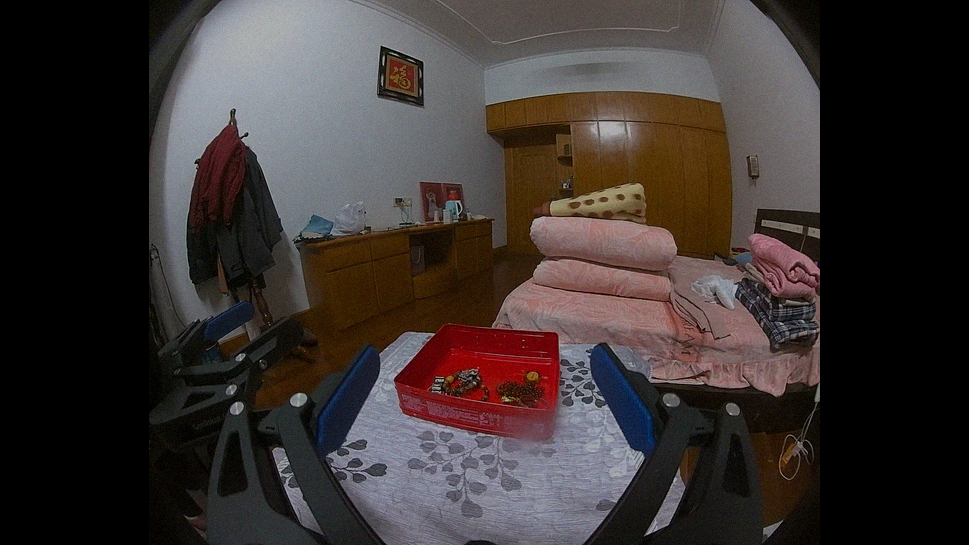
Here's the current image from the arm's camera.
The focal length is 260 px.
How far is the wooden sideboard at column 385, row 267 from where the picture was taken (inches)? 71.7 inches
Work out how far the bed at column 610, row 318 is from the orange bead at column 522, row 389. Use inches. 22.2 inches
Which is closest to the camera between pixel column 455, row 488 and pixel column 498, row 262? pixel column 455, row 488
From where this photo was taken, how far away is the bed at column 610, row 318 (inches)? 32.9 inches
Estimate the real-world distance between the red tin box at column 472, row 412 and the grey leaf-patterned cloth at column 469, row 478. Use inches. 3.9 inches
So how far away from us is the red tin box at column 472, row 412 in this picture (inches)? 12.8 inches
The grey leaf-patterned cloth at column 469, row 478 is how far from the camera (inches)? 9.9 inches
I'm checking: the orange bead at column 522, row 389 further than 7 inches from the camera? yes
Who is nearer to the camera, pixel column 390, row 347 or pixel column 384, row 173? pixel column 390, row 347
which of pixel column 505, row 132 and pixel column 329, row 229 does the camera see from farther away pixel column 505, row 132
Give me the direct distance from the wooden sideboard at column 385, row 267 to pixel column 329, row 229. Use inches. 20.8 inches
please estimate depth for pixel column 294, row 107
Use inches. 48.8 inches
